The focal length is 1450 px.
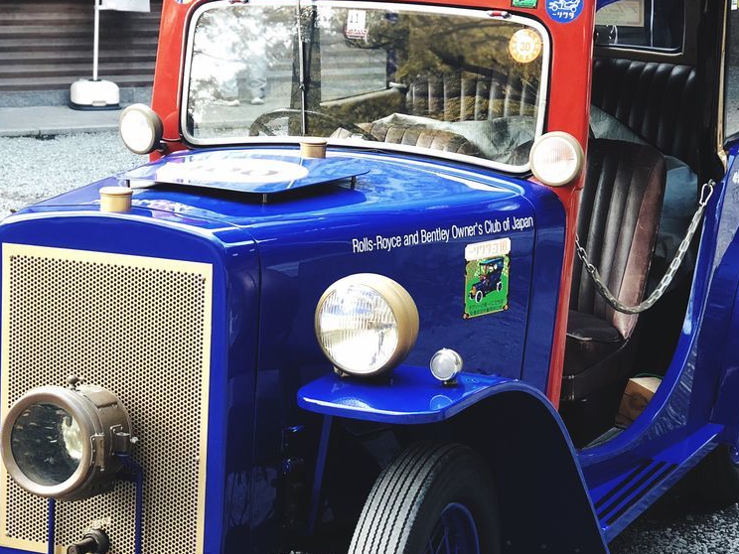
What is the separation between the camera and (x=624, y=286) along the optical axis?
15.2 feet

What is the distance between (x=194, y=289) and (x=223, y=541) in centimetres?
52

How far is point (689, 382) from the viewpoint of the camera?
4.58 metres

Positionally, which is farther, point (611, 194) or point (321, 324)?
point (611, 194)

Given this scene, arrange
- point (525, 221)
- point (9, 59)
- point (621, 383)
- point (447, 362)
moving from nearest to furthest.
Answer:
point (447, 362)
point (525, 221)
point (621, 383)
point (9, 59)

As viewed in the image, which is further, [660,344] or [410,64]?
[660,344]

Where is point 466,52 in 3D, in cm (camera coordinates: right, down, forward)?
(25, -59, 382)

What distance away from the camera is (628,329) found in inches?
180

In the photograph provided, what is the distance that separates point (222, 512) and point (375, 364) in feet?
1.43

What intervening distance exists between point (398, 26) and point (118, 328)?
131cm

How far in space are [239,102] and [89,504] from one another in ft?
4.58

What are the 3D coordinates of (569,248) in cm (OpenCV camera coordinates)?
(52, -7, 380)

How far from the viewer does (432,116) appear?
3.89 metres

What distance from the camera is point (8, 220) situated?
3.08m

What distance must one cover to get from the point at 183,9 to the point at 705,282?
1835mm

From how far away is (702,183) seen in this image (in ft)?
15.5

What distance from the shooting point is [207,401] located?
293 centimetres

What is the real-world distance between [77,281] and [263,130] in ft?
3.64

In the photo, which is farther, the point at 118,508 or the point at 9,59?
the point at 9,59

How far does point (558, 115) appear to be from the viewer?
146 inches

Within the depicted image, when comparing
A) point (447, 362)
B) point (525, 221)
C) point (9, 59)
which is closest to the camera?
point (447, 362)

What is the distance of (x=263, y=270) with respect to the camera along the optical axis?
298 centimetres

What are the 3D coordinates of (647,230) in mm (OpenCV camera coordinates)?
(877, -146, 4588)
